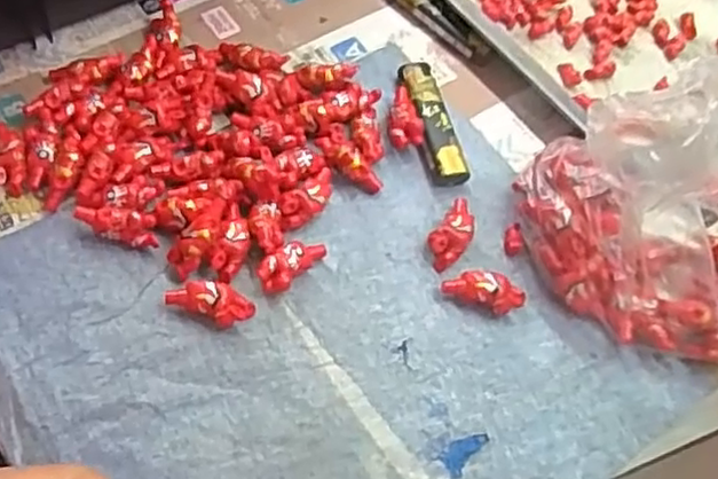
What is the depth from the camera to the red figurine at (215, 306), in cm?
37.0
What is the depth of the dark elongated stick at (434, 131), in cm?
43.5
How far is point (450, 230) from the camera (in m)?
0.397
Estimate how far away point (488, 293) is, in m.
0.381
